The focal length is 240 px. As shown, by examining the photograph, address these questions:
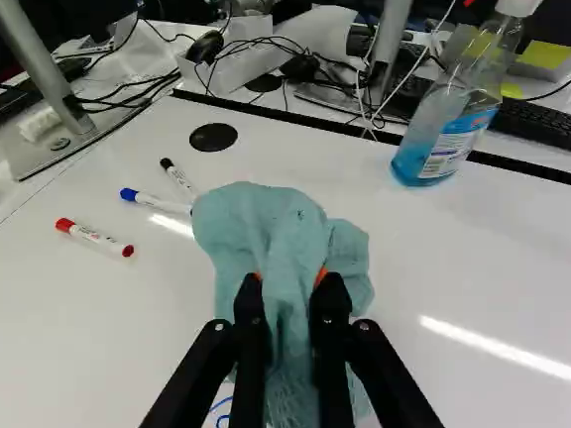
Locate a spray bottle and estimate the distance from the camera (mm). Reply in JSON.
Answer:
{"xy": [449, 132], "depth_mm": 297}

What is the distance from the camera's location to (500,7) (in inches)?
8.88

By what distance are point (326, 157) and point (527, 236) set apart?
0.311 m

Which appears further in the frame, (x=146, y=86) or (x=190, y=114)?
(x=146, y=86)

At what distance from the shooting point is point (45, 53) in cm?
42.0

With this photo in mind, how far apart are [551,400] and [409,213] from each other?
9.43 inches

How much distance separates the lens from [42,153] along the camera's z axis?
0.502 meters

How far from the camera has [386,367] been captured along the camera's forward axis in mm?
98

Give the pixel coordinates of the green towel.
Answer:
(285,233)

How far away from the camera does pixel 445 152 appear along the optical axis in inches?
12.58

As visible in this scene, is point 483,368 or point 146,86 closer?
point 483,368

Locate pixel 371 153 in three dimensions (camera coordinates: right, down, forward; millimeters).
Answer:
(152, -108, 424)

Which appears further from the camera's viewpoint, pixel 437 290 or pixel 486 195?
pixel 486 195

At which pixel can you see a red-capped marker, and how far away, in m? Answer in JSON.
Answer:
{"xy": [96, 238], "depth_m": 0.302}

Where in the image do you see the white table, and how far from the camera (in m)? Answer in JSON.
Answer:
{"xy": [53, 355], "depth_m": 0.233}

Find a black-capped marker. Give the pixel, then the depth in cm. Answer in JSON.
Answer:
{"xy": [177, 175], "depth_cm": 37.6}

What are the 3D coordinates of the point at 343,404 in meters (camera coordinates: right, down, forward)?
(0.022, 0.072, 0.085)

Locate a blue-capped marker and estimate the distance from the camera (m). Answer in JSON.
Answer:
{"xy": [153, 200], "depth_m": 0.345}

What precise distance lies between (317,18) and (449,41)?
0.314 metres

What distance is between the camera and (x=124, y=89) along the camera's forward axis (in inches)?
25.01

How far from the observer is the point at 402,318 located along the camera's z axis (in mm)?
252

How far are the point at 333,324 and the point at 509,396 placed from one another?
23.5cm

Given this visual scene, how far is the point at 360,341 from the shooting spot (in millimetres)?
113
